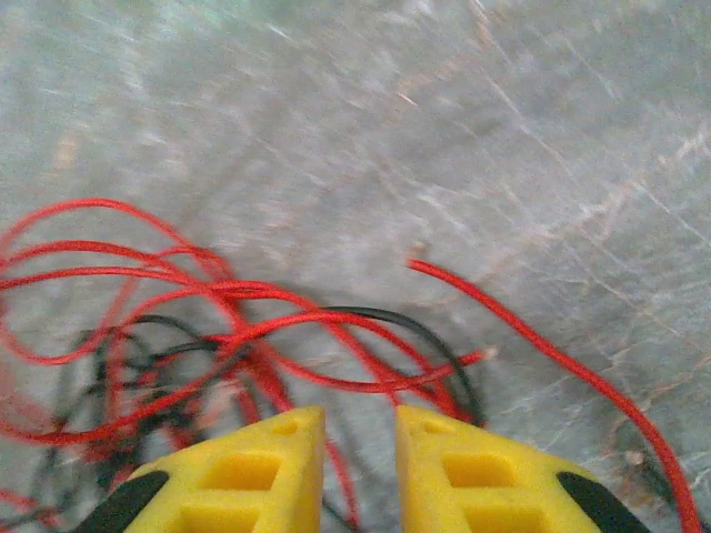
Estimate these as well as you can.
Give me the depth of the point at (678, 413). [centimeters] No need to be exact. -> 11
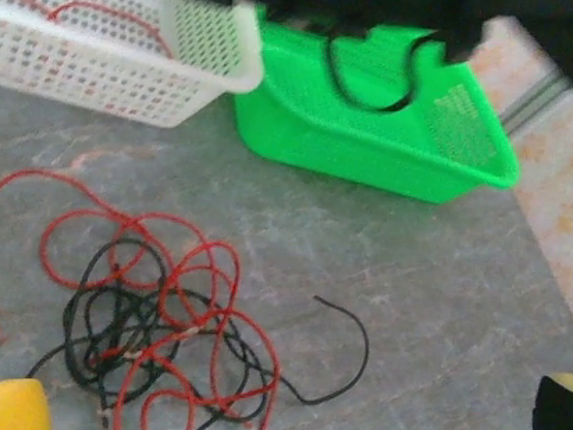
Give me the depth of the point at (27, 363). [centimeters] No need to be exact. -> 34
